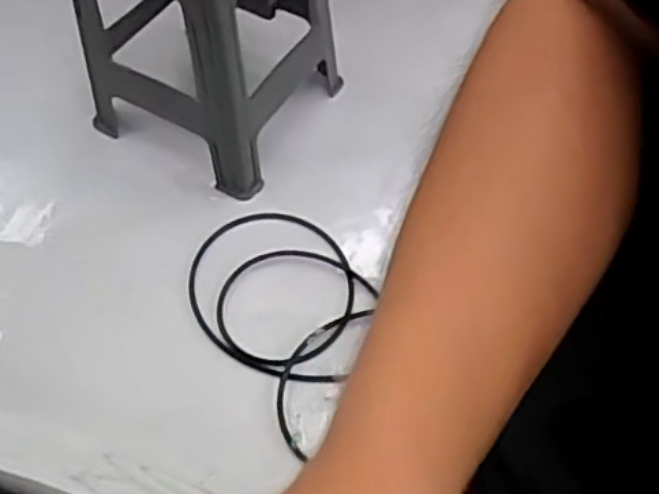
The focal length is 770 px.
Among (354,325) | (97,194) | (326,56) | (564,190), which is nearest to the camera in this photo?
(564,190)

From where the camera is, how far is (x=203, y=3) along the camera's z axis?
1.44 meters

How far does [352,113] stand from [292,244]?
1.639 feet

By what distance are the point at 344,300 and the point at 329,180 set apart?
1.233ft

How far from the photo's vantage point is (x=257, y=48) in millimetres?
1872

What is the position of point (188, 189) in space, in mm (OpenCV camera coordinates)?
(-331, -137, 1802)

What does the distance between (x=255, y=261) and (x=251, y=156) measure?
9.79 inches

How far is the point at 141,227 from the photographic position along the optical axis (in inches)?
69.10

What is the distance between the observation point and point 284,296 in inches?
65.15

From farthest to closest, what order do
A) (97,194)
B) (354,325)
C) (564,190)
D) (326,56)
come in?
(326,56), (97,194), (354,325), (564,190)

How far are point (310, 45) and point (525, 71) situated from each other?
1620mm

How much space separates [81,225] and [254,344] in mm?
489

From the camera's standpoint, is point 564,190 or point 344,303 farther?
point 344,303

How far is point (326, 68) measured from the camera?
2.02 metres

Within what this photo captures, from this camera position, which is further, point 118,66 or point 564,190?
point 118,66

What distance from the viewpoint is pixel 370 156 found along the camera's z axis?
2002 millimetres

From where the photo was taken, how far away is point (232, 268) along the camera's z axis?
5.560 ft

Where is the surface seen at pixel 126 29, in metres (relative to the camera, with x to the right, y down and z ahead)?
(-0.474, -0.507, 1.762)

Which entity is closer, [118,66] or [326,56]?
[118,66]

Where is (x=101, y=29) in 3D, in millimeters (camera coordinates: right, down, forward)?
(-519, -496, 1723)

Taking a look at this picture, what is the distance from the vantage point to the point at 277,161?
187.5 centimetres

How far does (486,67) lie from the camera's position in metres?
0.31

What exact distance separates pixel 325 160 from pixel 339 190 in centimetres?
9.9
